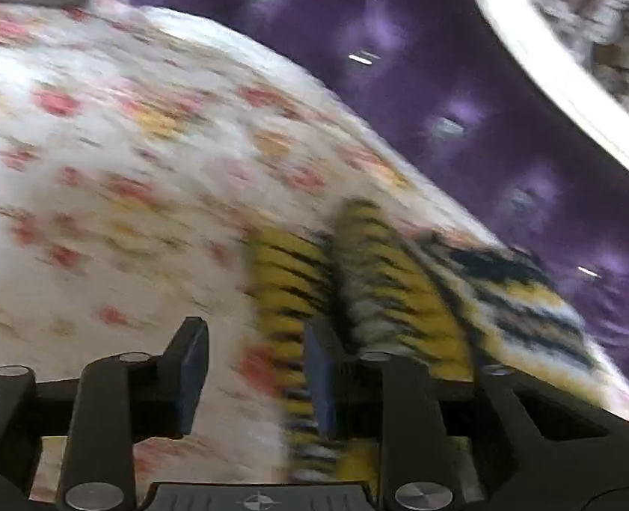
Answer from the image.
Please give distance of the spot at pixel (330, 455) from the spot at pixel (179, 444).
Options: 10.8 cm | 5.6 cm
5.6 cm
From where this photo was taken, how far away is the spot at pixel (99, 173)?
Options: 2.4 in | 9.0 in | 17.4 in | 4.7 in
9.0 in
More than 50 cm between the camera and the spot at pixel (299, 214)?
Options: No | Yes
No
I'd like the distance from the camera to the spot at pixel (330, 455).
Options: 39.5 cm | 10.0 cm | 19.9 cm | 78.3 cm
19.9 cm
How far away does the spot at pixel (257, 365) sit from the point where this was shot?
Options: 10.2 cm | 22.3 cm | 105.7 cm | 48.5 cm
22.3 cm
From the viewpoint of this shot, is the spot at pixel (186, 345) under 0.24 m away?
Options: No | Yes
Yes
